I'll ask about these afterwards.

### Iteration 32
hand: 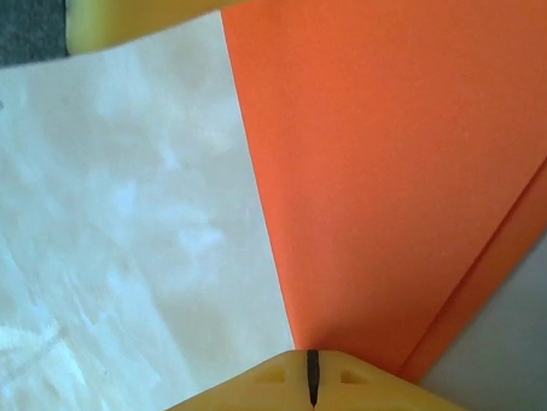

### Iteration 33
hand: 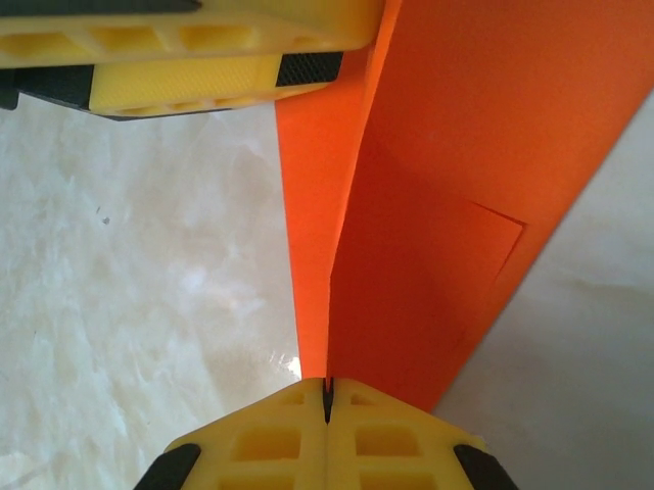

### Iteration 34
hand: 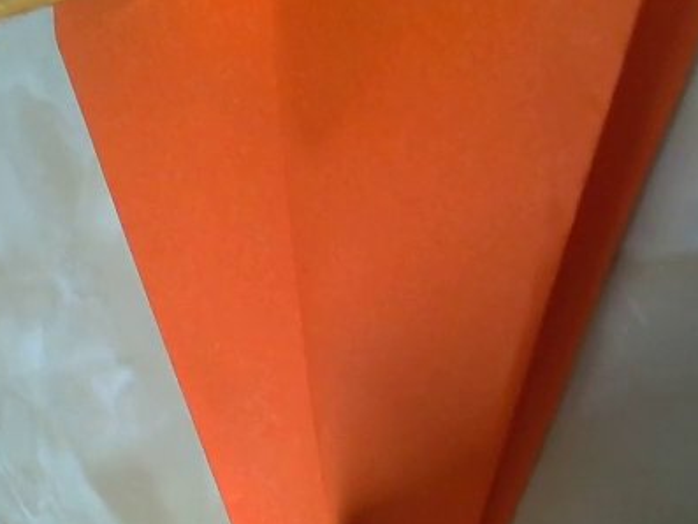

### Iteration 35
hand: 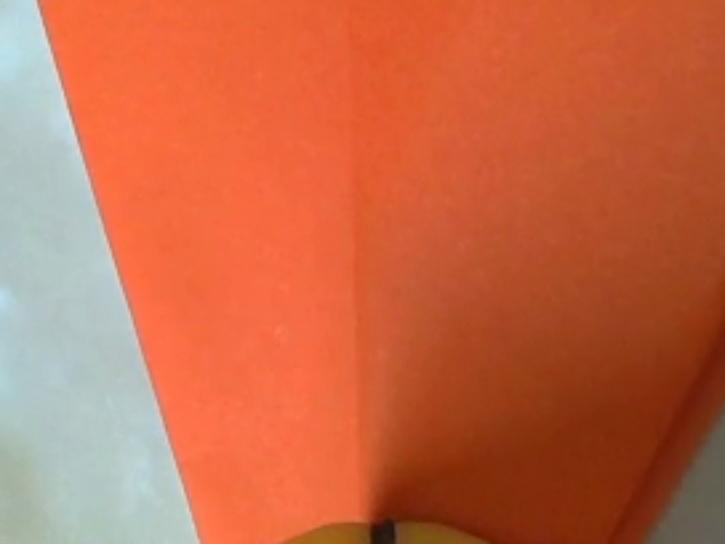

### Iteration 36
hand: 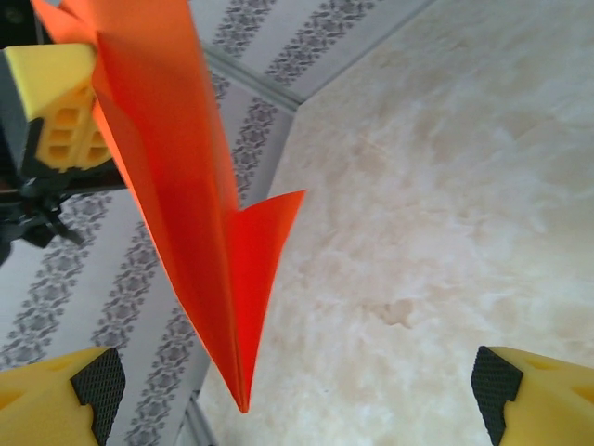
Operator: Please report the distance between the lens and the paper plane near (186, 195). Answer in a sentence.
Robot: From the lens, the paper plane near (186, 195) is about 14.6 cm away.
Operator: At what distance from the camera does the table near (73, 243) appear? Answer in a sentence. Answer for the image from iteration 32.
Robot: The distance between the lens and the table near (73, 243) is 14.8 cm.
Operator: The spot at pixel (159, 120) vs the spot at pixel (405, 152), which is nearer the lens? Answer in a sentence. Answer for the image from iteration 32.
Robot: Measured from the camera, the closer of the spot at pixel (159, 120) and the spot at pixel (405, 152) is the spot at pixel (405, 152).
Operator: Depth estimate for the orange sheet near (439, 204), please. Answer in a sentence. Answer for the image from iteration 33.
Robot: The depth at the orange sheet near (439, 204) is 9.7 cm.
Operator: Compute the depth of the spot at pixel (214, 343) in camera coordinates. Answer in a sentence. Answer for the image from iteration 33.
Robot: The depth at the spot at pixel (214, 343) is 14.1 cm.
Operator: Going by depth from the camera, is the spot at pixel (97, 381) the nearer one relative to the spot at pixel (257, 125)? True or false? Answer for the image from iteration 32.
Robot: False
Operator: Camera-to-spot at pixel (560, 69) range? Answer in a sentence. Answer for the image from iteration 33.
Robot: Seen from the camera, the spot at pixel (560, 69) lies at a depth of 9.2 cm.
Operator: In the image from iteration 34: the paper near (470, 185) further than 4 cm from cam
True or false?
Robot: True
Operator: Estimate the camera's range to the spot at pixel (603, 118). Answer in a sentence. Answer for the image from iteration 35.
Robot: The spot at pixel (603, 118) is at a depth of 7.3 cm.
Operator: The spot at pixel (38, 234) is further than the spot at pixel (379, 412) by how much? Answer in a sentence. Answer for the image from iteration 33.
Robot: Relative to the camera, the spot at pixel (38, 234) is deeper than the spot at pixel (379, 412) by 15.0 cm.
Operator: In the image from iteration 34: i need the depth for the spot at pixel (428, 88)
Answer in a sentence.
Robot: The spot at pixel (428, 88) has a depth from the camera of 7.3 cm.
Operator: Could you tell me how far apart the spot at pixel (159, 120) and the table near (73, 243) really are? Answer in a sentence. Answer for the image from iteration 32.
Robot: Between the spot at pixel (159, 120) and the table near (73, 243), the distance is 5.8 cm.
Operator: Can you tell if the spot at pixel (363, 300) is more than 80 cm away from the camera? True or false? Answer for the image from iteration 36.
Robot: False
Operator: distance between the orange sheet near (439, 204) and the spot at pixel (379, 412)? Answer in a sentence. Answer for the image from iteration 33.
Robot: The orange sheet near (439, 204) and the spot at pixel (379, 412) are 5.0 cm apart.
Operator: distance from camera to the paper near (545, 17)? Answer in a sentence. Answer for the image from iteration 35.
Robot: The distance between the lens and the paper near (545, 17) is 7.4 cm.
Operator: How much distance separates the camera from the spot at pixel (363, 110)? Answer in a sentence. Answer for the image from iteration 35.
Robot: The spot at pixel (363, 110) is at a depth of 8.5 cm.
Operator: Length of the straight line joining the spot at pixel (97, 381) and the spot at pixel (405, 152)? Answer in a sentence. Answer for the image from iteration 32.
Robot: The straight-line distance between the spot at pixel (97, 381) and the spot at pixel (405, 152) is 12.7 cm.
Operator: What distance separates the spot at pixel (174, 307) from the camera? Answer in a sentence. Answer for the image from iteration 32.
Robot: From the lens, the spot at pixel (174, 307) is about 12.2 cm away.
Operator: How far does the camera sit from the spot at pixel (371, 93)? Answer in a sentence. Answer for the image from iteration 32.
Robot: The z-distance from the camera to the spot at pixel (371, 93) is 7.7 cm.
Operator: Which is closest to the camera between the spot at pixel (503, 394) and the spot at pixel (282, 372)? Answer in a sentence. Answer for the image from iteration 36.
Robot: For the spot at pixel (503, 394) versus the spot at pixel (282, 372), closer to the camera is the spot at pixel (503, 394).
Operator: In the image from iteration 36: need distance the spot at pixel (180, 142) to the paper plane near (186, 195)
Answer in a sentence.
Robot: As the crow flies, the spot at pixel (180, 142) to the paper plane near (186, 195) is 2.2 cm.
